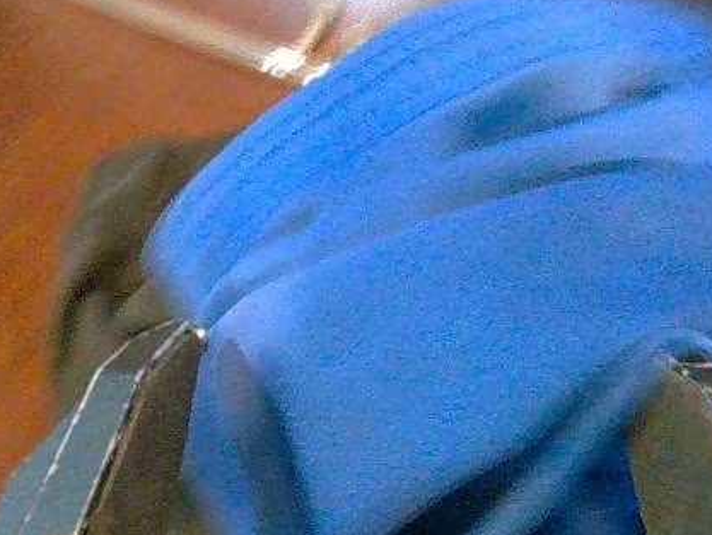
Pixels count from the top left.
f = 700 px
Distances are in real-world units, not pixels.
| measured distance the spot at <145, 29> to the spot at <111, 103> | 54 mm |
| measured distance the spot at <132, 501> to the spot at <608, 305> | 66 mm |
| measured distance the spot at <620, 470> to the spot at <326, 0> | 342 mm |
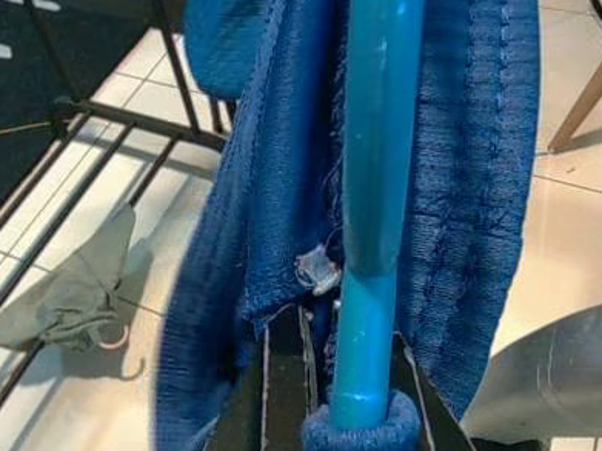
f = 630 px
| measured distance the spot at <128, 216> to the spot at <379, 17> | 1041 mm |
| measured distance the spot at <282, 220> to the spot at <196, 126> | 1137 mm |
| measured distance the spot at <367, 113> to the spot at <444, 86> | 56 mm |
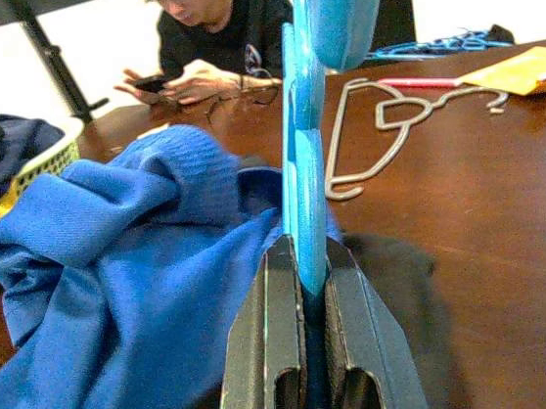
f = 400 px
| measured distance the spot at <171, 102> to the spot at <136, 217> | 757 mm |
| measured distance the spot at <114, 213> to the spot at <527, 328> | 201 mm |
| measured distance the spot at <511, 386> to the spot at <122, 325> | 165 mm |
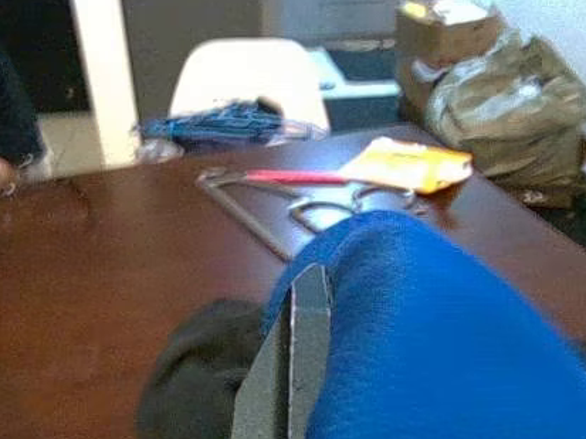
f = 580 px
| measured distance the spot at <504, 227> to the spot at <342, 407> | 594 mm |
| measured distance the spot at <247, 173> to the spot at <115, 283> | 255 mm |
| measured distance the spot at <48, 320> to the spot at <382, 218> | 456 mm |
